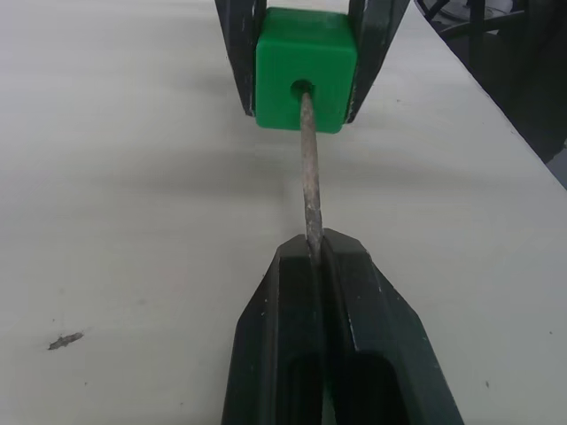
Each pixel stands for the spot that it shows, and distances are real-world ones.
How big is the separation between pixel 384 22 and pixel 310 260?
0.07 meters

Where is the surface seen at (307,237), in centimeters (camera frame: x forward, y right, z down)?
(9.0, 0.6, 0.7)

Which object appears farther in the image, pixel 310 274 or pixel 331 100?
pixel 331 100

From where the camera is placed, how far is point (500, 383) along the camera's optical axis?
8.7 cm

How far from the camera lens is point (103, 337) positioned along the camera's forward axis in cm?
9.1

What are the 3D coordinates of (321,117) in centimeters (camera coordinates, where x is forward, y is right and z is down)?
(11.1, 1.2, -3.0)

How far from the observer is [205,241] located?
10.9 cm

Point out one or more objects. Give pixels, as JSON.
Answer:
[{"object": "lace", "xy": [309, 176]}]

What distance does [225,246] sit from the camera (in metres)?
0.11

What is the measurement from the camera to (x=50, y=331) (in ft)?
0.30

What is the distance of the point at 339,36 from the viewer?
9.9cm

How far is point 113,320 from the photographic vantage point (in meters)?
0.09

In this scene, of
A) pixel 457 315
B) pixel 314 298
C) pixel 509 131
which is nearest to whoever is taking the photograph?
pixel 314 298

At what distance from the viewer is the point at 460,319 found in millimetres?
97

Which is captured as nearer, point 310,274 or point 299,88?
point 310,274

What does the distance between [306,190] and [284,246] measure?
0.03 meters

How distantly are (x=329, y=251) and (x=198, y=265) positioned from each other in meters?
0.04

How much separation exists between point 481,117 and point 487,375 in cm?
13.0
